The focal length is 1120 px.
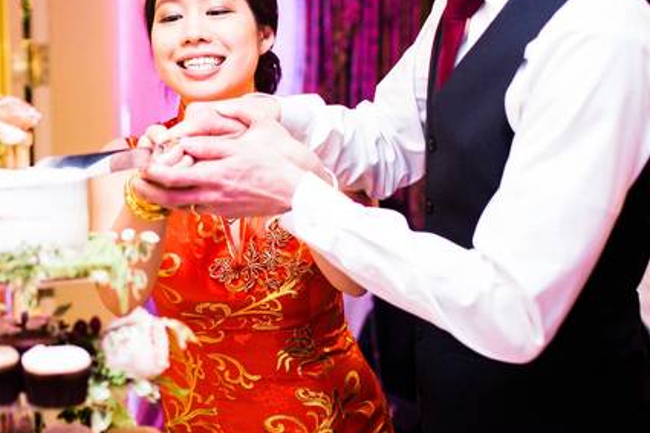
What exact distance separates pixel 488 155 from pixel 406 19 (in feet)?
21.6

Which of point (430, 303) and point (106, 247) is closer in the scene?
point (106, 247)

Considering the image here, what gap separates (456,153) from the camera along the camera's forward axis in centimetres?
166

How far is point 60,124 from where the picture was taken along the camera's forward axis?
183 inches

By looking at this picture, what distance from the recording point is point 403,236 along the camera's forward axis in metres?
1.46

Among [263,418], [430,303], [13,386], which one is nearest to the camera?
[13,386]

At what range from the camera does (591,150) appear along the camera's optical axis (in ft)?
4.69

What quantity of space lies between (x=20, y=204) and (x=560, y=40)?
29.4 inches

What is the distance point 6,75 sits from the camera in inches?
182

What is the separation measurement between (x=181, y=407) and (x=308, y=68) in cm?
604

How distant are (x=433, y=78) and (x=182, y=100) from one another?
0.72m

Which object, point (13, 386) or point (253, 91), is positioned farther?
point (253, 91)

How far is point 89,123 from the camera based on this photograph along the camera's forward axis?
15.2ft

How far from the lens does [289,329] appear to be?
213 cm

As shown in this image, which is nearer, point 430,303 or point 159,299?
point 430,303

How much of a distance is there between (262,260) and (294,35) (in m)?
6.21

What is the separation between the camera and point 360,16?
315 inches

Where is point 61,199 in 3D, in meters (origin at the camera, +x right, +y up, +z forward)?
(-0.28, 0.02, 1.16)

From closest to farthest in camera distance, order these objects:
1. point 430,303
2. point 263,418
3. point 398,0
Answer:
point 430,303 < point 263,418 < point 398,0

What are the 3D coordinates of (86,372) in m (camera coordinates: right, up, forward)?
(-0.24, -0.16, 1.13)

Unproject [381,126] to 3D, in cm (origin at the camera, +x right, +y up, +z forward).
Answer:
(10, 17, 209)

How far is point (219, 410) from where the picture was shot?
2.12 metres

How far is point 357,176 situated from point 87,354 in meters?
0.97
